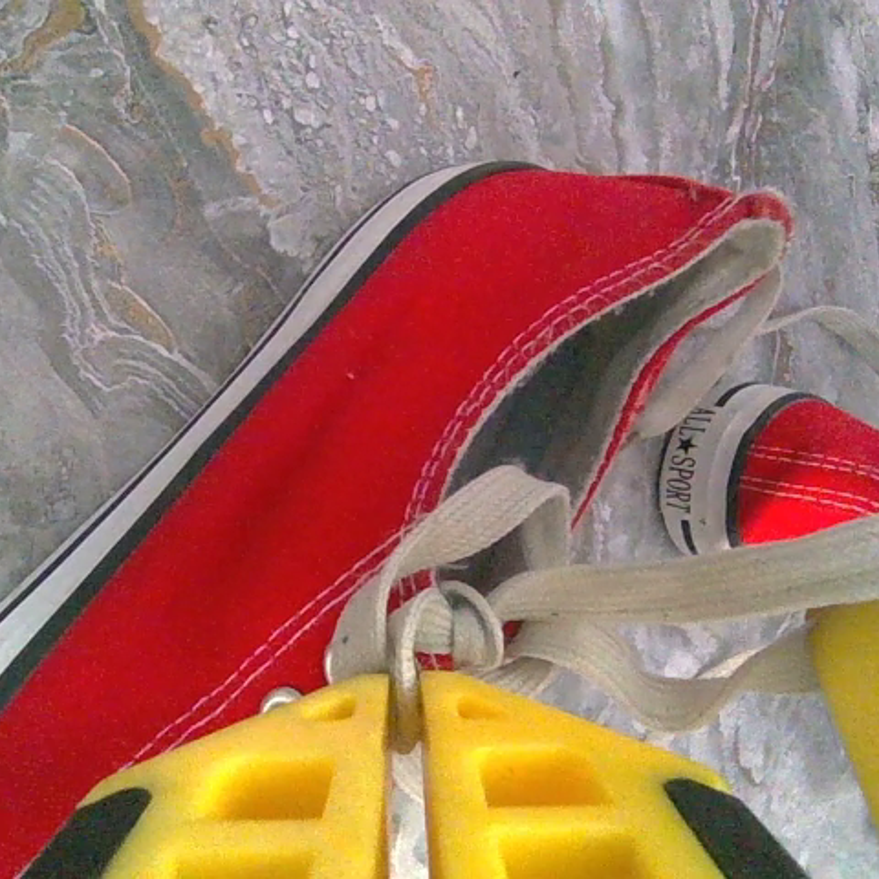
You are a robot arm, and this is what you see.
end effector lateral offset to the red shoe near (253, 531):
2 centimetres left
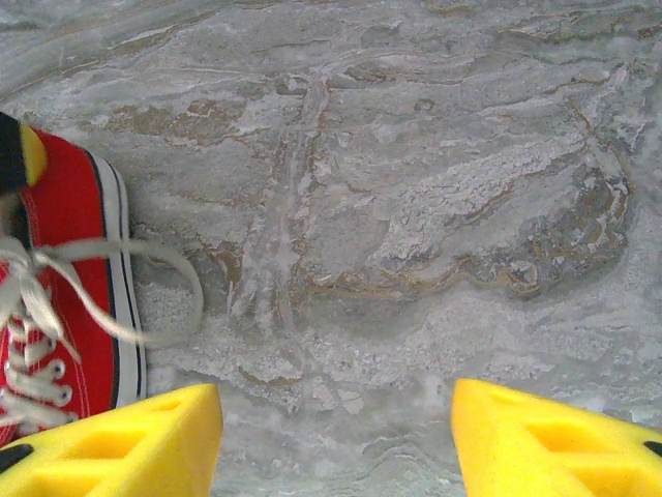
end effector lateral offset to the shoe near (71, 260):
16 centimetres left
